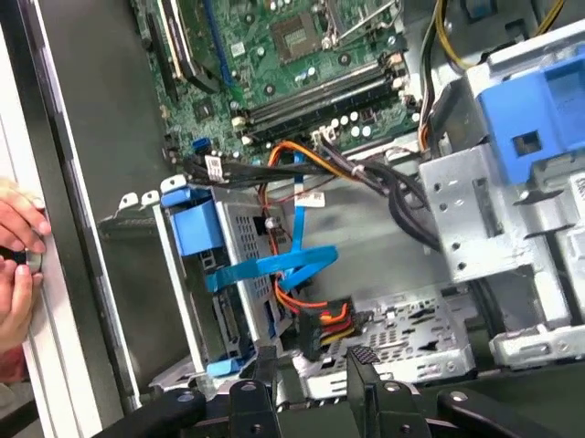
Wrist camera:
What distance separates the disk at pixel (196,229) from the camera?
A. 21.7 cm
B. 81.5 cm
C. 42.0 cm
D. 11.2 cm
A
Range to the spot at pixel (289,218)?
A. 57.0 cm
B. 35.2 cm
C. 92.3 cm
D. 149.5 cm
B
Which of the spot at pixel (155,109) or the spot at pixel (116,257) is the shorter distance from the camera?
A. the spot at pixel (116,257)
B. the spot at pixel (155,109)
A
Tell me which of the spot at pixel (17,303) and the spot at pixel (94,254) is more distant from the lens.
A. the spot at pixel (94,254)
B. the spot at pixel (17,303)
B
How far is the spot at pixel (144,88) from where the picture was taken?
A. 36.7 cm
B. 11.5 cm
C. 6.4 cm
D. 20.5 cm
A
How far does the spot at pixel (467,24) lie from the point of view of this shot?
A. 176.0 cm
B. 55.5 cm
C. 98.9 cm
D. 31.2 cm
D
